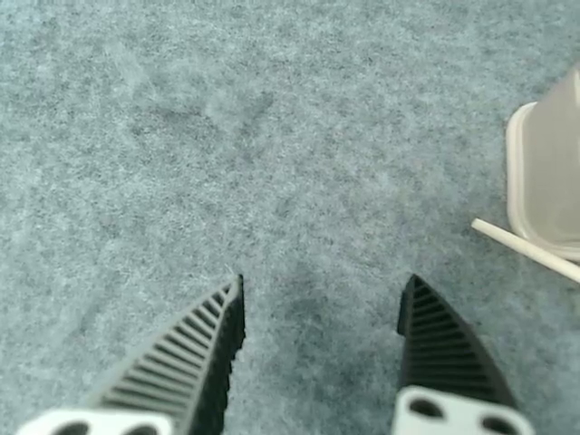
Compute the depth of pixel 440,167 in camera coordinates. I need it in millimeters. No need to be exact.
159 mm from the camera.

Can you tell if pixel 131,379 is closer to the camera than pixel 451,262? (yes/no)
yes

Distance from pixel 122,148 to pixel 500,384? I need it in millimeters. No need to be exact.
It comes to 142 mm.

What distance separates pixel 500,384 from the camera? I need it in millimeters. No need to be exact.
79 mm from the camera.

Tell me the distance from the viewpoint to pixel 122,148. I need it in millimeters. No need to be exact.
Close to 158 mm.

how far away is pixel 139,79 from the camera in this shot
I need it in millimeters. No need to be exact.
Approximately 166 mm.

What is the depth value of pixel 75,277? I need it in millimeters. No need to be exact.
145 mm from the camera.

